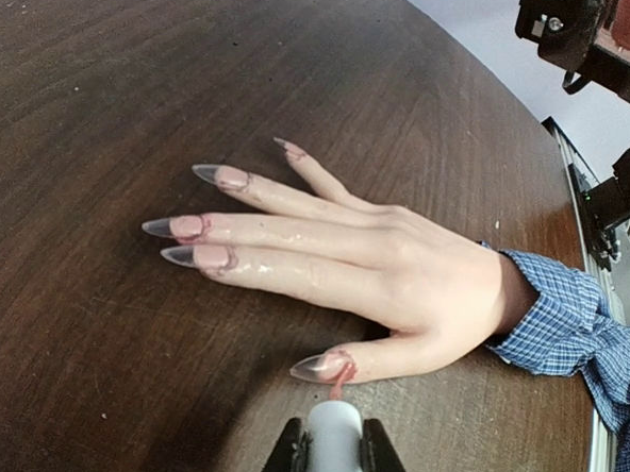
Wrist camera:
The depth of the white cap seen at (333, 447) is 0.07 m.
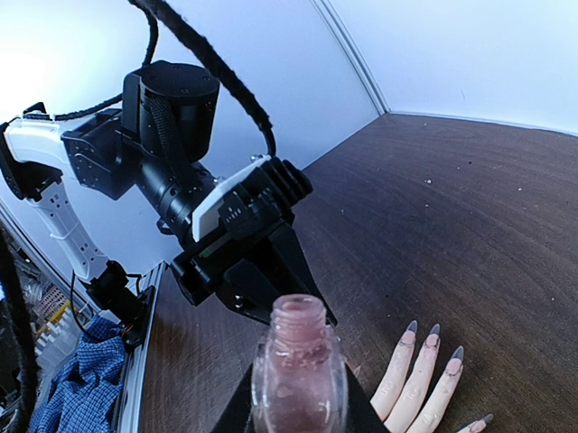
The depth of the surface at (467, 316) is 0.22 m.
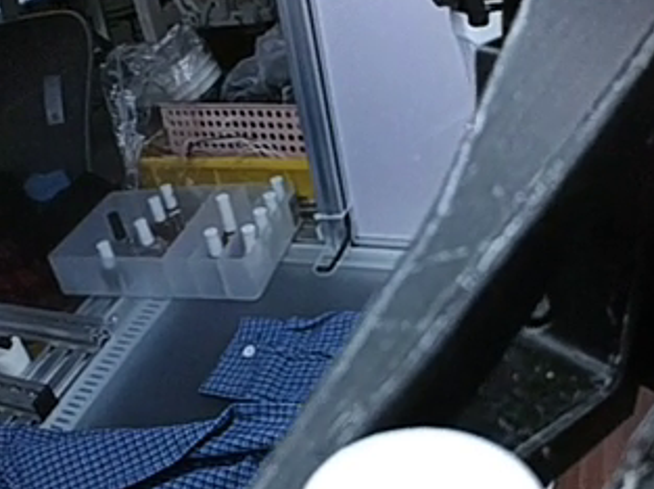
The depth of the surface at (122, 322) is 0.80 m.
